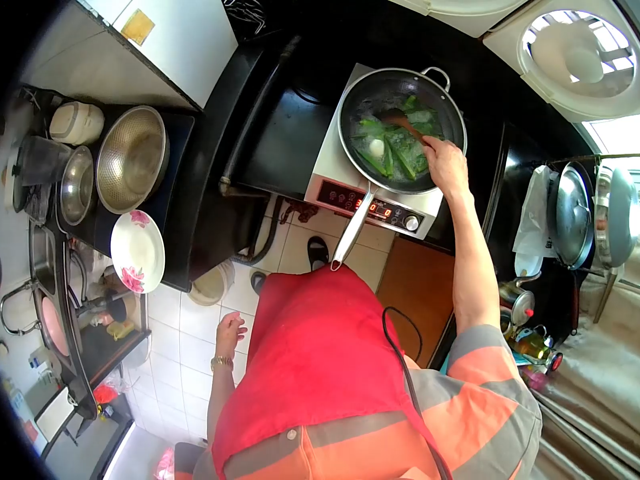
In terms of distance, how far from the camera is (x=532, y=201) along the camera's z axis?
21.34 inches

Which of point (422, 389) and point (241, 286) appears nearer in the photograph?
point (422, 389)

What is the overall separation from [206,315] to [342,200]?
127.6cm

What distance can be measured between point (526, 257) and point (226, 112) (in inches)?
39.03

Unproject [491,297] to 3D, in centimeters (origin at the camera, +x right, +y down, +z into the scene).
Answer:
(28.5, 9.7, 33.1)

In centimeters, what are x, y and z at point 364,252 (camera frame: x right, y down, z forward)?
(23.9, 6.5, 130.8)

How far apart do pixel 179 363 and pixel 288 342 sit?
1.680 m

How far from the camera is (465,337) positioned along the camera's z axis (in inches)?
11.69

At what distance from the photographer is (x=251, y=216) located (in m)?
1.297

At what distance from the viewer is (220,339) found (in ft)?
1.832

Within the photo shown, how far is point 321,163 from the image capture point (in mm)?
595

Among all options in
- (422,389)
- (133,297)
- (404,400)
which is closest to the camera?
(404,400)

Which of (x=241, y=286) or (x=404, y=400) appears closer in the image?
(x=404, y=400)

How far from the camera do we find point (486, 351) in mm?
233

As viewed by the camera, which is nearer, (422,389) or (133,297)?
(422,389)

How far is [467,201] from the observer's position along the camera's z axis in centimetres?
37.1

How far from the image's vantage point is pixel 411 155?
0.575 m

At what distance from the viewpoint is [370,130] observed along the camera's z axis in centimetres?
55.6

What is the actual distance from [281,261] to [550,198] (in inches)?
51.24

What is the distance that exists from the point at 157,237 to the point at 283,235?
0.918 m

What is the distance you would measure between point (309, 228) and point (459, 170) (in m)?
1.050

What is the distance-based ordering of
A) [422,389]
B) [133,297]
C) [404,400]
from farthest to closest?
[133,297], [422,389], [404,400]

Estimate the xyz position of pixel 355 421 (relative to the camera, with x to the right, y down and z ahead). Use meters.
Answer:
(0.026, 0.165, 0.178)
